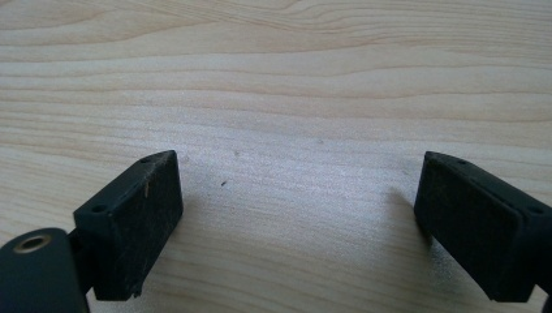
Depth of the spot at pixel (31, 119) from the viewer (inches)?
4.6 in
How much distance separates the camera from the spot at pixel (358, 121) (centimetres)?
11.7 cm
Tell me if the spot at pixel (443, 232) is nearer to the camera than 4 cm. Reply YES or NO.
NO
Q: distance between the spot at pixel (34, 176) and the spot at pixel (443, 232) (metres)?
0.140 m
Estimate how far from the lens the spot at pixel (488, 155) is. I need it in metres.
0.110 m
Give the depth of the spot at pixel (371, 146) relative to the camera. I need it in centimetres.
11.1 cm
